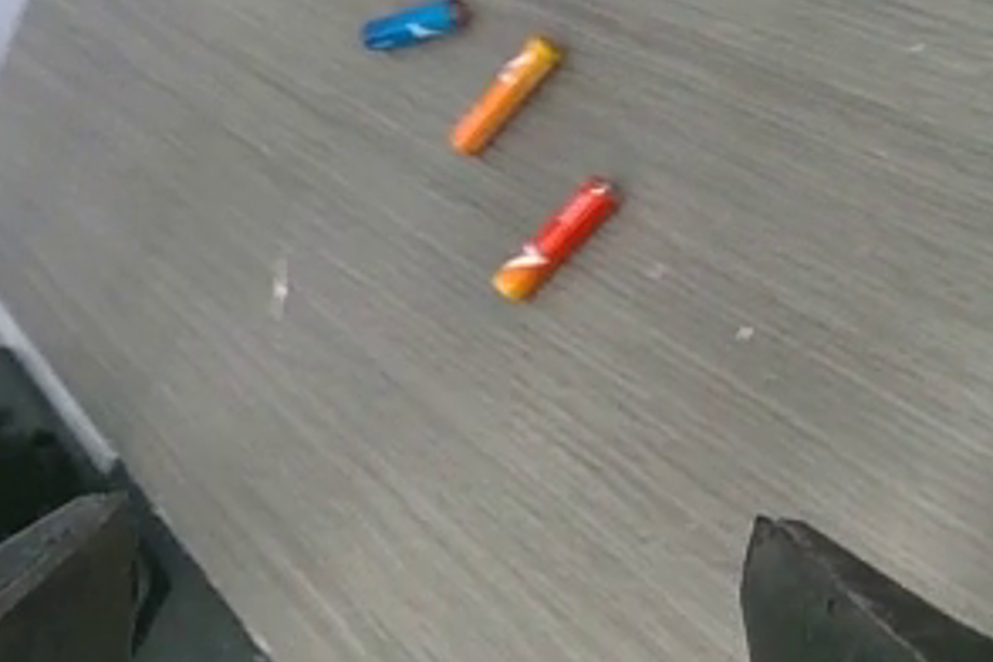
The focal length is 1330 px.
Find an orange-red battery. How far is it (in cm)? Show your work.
Position in the image: (586, 211)
Edge pixels: (504, 294), (611, 187)
Apparent size = sqrt((611 - 504)**2 + (294 - 187)**2) = 151 px
Physical size ~ 4.3 cm
Distance from the camera = focal length * physical size / apparent size = 1330 * 4.3 / 151 = 37.9 cm
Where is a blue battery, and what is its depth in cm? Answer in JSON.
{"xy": [437, 18], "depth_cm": 42.5}
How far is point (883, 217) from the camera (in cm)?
30.7
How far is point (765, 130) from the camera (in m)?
0.335
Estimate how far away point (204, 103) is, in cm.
53.6
